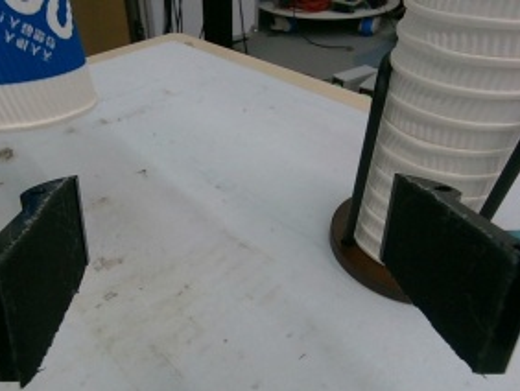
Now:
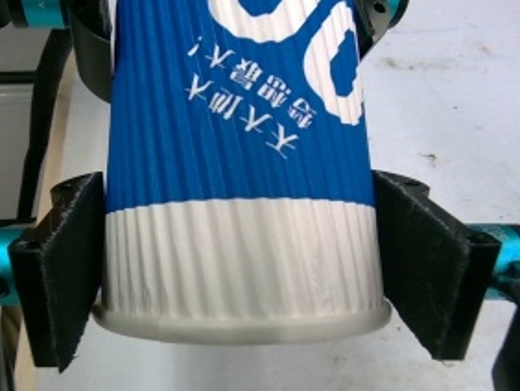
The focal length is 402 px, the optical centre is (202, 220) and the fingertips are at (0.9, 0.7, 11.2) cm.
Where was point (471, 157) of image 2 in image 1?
[170, 161]
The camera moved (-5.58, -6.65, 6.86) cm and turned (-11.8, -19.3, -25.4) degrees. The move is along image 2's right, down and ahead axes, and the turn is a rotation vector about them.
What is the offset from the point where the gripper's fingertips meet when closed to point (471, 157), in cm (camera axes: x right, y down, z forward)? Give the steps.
Match in image 1: (170, 161)
Lens distortion: small
Corrected for the turn = (170, 161) rotated by (11.8, 19.3, 25.4) degrees = (357, 93)
Disparity in x = 357 - 471 = -114 px
Pixels from centre = 357 - 202 = 155 px
Depth = (focal length * move right - pixels from centre * move ahead) / disparity = (402 * (-5.58) - 155 * 6.86) / (-114) = (-2243.16 - 1063.3) / (-114) = -3306.46 / (-114) = 29.0 cm
Right of the camera ~ 19.6 cm
Down from the camera ~ -4.6 cm
From the fingertips = (right, down, depth) - fingertips = (19.6, -4.6, 29.0) - (0.9, 0.7, 11.2) = (18.7, -5.3, 17.8) cm
Would the fingertips close on that exact spot? no
